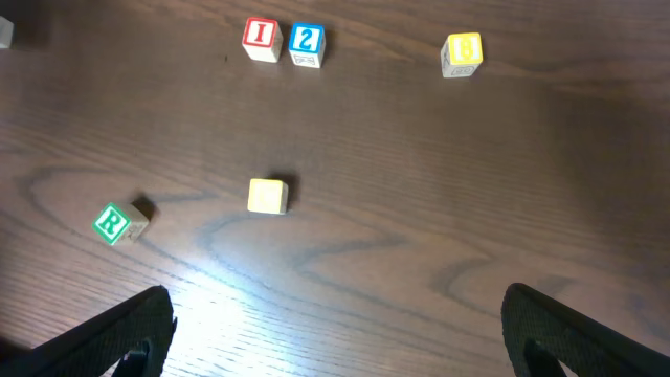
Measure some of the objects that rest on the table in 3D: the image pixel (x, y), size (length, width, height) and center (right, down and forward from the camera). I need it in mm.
- white block: [461, 53]; [32, 31, 31]; [121, -128, 331] mm
- white block: [307, 44]; [33, 32, 31]; [-26, -141, 341] mm
- white block: [262, 40]; [33, 32, 31]; [-72, -149, 344] mm

